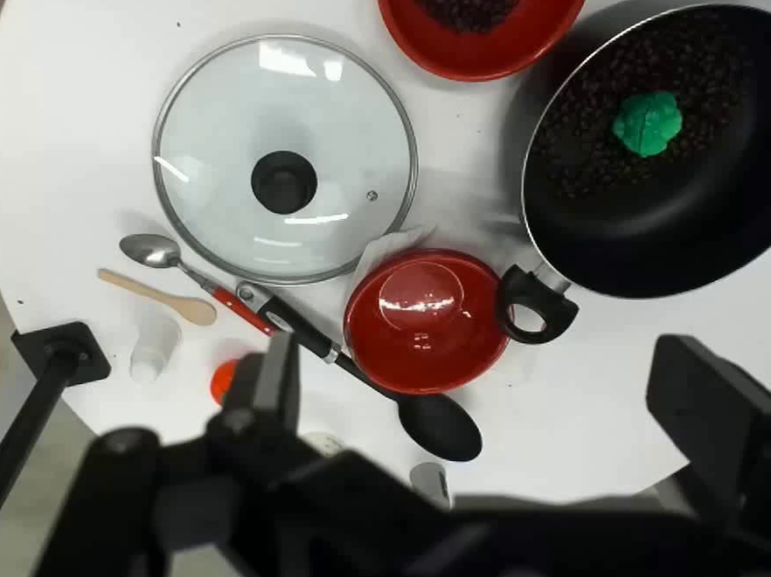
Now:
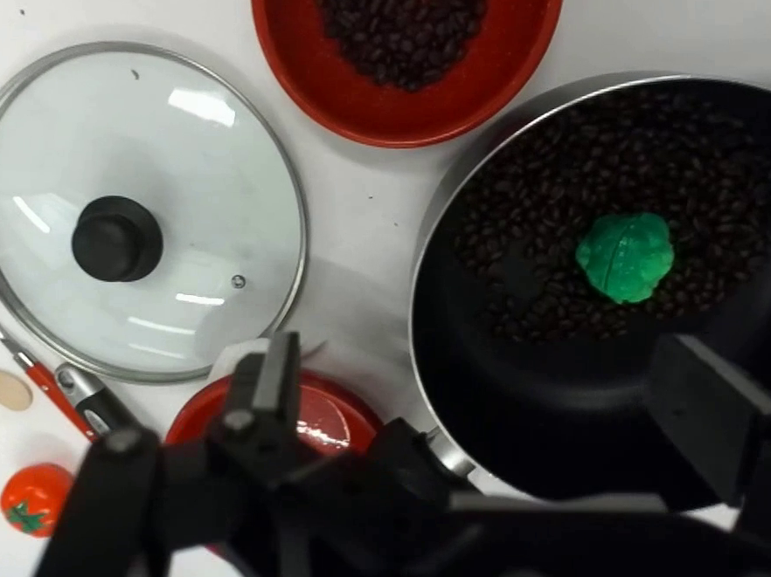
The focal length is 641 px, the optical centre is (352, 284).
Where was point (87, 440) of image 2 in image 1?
[266, 336]
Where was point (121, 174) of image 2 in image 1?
[271, 133]
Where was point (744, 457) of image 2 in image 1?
on the gripper
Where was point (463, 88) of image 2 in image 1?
[523, 25]
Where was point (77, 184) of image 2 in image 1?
[239, 147]
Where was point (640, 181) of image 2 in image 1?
[650, 68]
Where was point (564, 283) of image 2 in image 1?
[603, 149]
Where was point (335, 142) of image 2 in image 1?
[429, 80]
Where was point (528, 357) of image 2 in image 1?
[582, 207]
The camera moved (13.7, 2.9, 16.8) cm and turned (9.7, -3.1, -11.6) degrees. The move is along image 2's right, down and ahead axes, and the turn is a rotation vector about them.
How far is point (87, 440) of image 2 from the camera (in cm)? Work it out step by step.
Match in image 1: (266, 336)
Lens distortion: small
With the camera's turn undone = (266, 336) rotated by (-9.7, 3.1, 11.6) degrees = (279, 431)
Parallax in x = 279 - 87 = 192 px
Pixels from centre = 279 - 352 = -73 px
Depth = (focal length × move right - pixels from centre × move ahead) / parallax = (641 × 13.7 - (-73) × 16.8) / 192 = (8781.7 - (-1226.4)) / 192 = 10008.1 / 192 = 52.1 cm
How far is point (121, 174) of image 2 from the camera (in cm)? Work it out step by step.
Match in image 1: (271, 133)
Lens distortion: small
With the camera's turn undone = (271, 133) rotated by (-9.7, 3.1, 11.6) degrees = (328, 235)
Parallax in x = 328 - 121 = 207 px
Pixels from centre = 328 - 352 = -24 px
Depth = (focal length × move right - pixels from centre × move ahead) / parallax = (641 × 13.7 - (-24) × 16.8) / 207 = (8781.7 - (-403.2)) / 207 = 9184.9 / 207 = 44.4 cm
